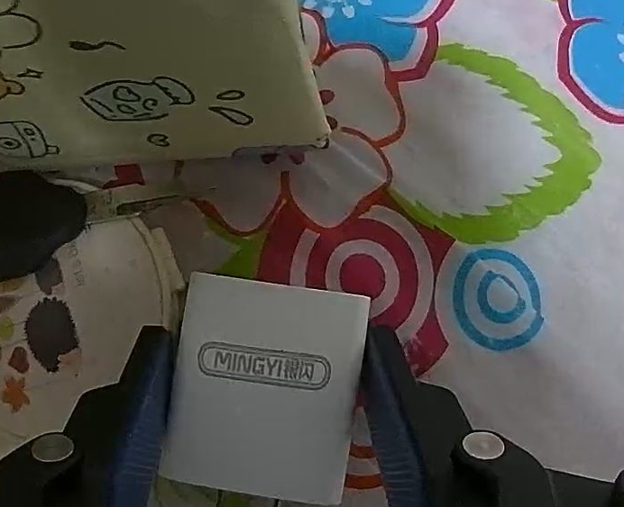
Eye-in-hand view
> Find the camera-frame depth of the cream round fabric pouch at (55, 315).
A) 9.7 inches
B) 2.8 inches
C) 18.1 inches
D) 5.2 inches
D
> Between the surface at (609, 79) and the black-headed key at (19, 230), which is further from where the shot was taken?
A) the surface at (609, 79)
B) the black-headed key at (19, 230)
A
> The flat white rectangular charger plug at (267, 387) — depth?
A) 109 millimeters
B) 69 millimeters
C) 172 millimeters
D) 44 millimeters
A
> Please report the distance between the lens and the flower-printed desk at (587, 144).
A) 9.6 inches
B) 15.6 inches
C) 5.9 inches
C
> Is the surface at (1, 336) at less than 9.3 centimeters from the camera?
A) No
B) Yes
A
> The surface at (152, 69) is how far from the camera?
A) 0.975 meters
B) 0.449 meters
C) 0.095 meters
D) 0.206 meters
C
